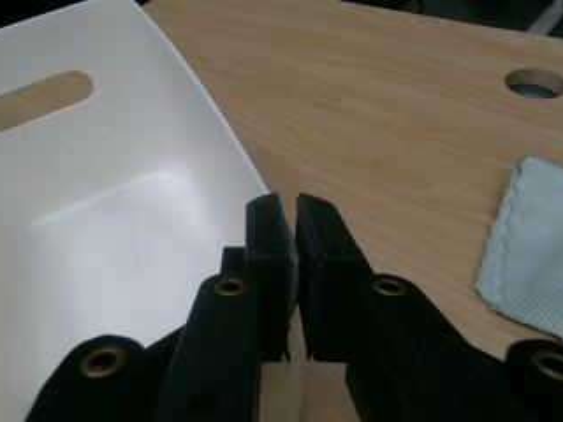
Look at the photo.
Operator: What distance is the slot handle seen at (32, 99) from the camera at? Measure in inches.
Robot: 17.7 in
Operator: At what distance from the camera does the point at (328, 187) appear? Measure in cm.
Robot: 31.2 cm
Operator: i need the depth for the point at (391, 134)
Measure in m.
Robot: 0.343 m
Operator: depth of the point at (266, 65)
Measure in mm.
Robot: 438 mm
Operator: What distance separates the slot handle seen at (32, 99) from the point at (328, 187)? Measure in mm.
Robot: 393 mm
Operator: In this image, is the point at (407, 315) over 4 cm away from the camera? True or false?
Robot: True
